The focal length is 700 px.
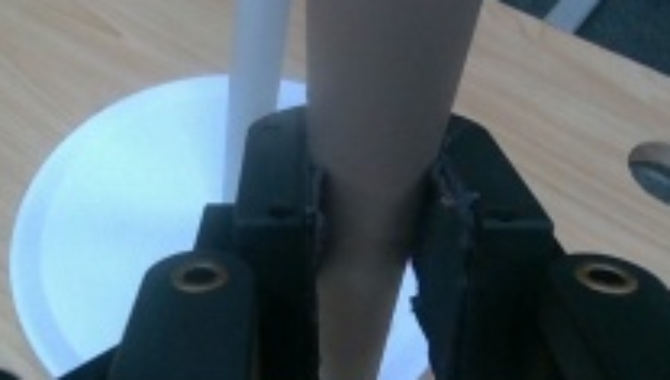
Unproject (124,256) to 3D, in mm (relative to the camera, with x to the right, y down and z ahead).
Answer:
(-96, 30, 315)

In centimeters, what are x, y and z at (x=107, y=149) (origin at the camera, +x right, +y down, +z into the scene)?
(-11.6, -2.1, 35.0)

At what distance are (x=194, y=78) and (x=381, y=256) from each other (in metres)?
0.31

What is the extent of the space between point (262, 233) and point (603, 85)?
417 mm

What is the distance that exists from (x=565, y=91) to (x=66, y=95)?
0.30m

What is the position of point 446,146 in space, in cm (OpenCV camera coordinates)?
(1.4, -0.6, 9.2)

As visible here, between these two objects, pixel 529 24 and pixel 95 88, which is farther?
pixel 529 24

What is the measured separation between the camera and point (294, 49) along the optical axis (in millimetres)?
432

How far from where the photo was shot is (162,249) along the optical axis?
32.0 centimetres

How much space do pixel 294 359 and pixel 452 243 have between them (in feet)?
0.07

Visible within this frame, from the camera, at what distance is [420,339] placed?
0.31 meters

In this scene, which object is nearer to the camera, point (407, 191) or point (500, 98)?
point (407, 191)

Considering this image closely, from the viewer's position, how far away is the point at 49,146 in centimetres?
36.2

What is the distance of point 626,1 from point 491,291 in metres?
1.63

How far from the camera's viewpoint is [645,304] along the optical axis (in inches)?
2.74

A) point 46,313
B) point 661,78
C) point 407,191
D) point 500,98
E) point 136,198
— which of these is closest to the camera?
point 407,191

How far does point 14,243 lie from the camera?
31.0 centimetres

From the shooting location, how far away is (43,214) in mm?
322

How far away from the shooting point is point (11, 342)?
11.56 inches

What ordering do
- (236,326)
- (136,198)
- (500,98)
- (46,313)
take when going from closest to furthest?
(236,326) → (46,313) → (136,198) → (500,98)

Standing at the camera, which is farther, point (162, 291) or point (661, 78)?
point (661, 78)

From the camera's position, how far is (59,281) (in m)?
0.30

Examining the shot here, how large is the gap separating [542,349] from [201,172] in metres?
0.29
